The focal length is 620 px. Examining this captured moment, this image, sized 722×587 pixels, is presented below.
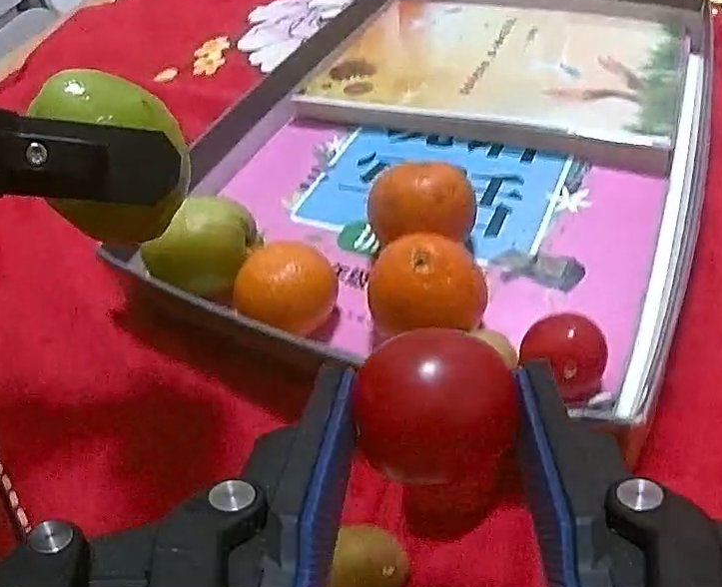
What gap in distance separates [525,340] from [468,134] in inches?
5.56

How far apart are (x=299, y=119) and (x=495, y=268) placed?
163 mm

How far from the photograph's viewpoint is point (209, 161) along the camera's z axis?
30.1 centimetres

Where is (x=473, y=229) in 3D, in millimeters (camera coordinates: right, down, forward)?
(48, -27, 255)

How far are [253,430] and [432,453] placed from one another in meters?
0.126

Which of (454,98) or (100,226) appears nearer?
(100,226)

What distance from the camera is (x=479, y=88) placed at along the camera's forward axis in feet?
1.016

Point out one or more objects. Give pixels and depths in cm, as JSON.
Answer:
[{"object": "small red tomato", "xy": [566, 348], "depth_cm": 17.9}, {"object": "small greenish fruit", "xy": [368, 561], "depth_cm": 16.8}]

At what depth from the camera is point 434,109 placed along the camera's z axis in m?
0.299

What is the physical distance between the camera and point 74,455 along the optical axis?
0.737ft

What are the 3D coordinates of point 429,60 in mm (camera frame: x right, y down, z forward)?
(39, -137, 341)

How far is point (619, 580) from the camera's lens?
0.067 meters

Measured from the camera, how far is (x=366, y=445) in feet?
0.376

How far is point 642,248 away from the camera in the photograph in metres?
0.229

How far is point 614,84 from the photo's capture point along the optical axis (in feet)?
0.956

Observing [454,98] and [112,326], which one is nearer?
[112,326]

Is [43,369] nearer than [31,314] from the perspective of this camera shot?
Yes

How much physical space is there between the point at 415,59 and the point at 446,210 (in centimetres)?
16.0
